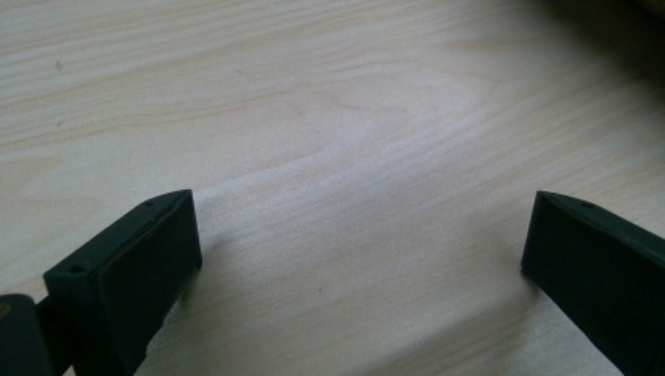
<question>Identify whichever of the point at column 482, row 206 and the point at column 242, row 30 lies farther from the camera.</question>
<answer>the point at column 242, row 30</answer>
<question>Tell me the distance between the camera and the point at column 651, row 126. Round it.</question>
<answer>5 inches</answer>
<question>How far into the scene is the point at column 303, row 88, counting from the camera? Round it.</question>
<answer>5 inches</answer>
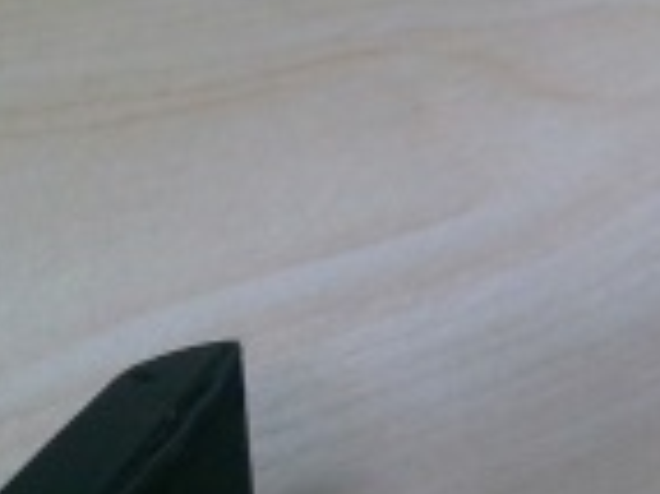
<question>Tell me the distance between the camera and the point at column 242, row 251. Round it.</question>
<answer>5 inches</answer>
<question>How far into the scene is the point at column 219, row 66, counting from the camera? Round it.</question>
<answer>6 inches</answer>
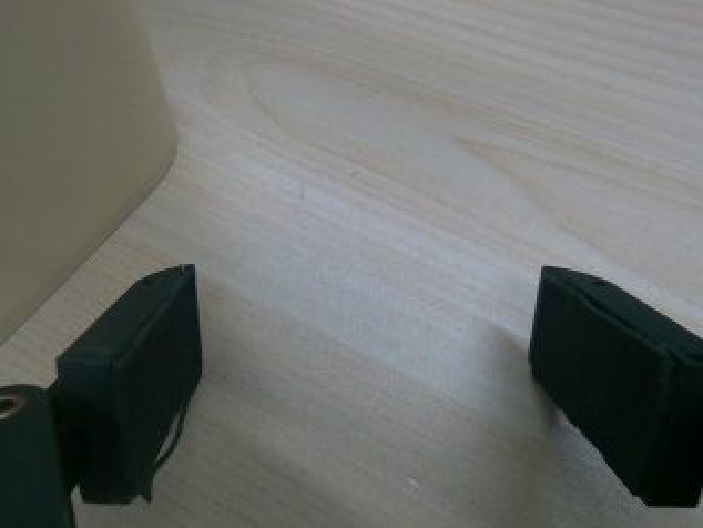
<question>Tell me the distance between the camera and the point at column 673, row 498. Round it.</question>
<answer>3 inches</answer>
<question>How far into the scene is the point at column 480, row 138, counting from the camera? Round it.</question>
<answer>7 inches</answer>
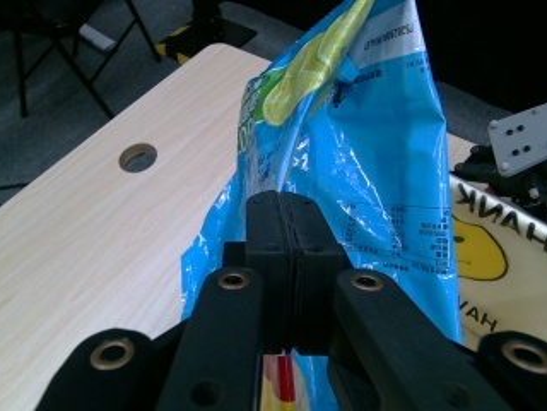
<question>Tell me the distance between the camera and the point at column 45, row 233. Round it.</question>
<answer>16 inches</answer>
<question>How far into the scene is the point at column 151, row 326, counting from the camera? Round it.</question>
<answer>13 inches</answer>
